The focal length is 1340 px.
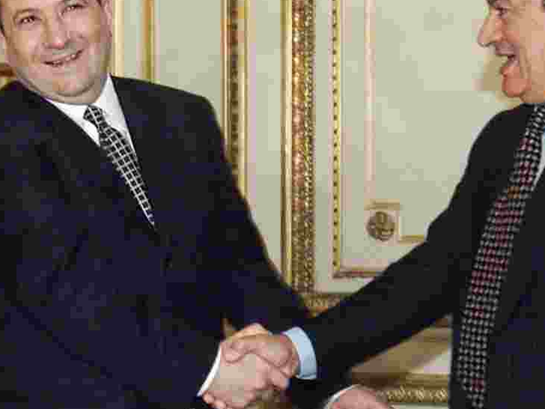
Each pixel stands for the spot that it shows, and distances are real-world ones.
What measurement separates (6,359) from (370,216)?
7.16 feet

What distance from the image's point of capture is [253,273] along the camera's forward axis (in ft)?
10.5

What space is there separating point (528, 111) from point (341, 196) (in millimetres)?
1851

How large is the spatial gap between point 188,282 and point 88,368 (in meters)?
0.29

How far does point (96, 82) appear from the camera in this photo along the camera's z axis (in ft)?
9.69

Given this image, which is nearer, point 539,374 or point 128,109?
point 539,374

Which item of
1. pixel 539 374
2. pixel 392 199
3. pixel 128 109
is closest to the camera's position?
pixel 539 374

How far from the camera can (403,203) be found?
471 cm

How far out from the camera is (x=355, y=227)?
475 centimetres

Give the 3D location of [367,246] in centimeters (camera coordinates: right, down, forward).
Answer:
(34, 15, 473)

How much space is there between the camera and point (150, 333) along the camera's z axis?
2.84m

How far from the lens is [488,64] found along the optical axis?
4.62 m

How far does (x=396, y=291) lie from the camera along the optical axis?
126 inches

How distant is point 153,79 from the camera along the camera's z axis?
4.92m

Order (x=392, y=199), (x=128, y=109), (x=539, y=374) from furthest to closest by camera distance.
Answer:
(x=392, y=199) → (x=128, y=109) → (x=539, y=374)

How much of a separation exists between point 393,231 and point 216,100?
0.79 m

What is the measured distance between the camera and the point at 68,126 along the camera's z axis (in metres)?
2.90

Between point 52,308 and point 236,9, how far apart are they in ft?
7.43

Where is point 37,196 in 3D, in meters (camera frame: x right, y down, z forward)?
(-0.49, -0.02, 2.82)

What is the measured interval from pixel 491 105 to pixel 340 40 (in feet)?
1.89

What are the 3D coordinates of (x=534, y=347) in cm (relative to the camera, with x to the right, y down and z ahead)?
(50, 27, 257)

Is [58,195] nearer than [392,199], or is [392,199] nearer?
[58,195]
